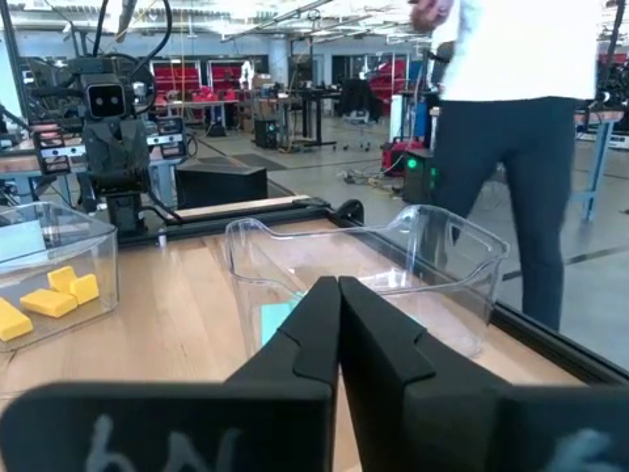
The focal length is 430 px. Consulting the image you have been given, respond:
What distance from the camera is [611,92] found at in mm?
3118

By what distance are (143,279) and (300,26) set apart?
205.75 inches

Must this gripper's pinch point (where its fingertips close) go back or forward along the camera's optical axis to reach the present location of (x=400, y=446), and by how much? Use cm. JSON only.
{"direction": "back", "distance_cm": 5.1}

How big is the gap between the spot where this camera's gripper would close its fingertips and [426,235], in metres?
0.435

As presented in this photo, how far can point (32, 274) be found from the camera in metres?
0.392

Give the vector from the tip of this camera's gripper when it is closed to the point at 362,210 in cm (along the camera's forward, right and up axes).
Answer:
(69.1, 8.4, 6.6)

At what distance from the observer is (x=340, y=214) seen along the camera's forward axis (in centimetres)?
77.6

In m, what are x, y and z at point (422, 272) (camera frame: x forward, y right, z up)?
(0.550, 0.137, -0.046)

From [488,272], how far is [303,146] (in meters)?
5.319

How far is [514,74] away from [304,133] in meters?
4.502

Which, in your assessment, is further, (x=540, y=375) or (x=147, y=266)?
(x=147, y=266)

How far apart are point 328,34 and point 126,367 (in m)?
5.448

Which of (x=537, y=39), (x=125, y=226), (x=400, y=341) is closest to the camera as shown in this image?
(x=400, y=341)

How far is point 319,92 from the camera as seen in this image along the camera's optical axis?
5301mm

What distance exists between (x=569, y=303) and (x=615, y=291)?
32.5cm

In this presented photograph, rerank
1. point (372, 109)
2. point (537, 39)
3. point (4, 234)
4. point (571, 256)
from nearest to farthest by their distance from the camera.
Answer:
point (4, 234) → point (537, 39) → point (571, 256) → point (372, 109)

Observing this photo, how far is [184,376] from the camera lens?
0.380m

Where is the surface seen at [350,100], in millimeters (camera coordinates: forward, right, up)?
(5426, 453, 1744)

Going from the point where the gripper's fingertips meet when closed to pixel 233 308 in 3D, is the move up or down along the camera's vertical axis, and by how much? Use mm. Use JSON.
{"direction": "down", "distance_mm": 69}

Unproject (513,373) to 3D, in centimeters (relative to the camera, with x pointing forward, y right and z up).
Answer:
(38.5, 17.6, -12.2)

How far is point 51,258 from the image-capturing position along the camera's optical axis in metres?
0.398

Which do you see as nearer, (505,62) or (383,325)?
(383,325)

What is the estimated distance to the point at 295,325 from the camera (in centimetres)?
8.0

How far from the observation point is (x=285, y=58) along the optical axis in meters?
5.237

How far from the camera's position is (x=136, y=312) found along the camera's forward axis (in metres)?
0.488

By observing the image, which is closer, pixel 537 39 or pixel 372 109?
pixel 537 39

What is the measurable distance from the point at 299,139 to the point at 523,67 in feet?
14.922
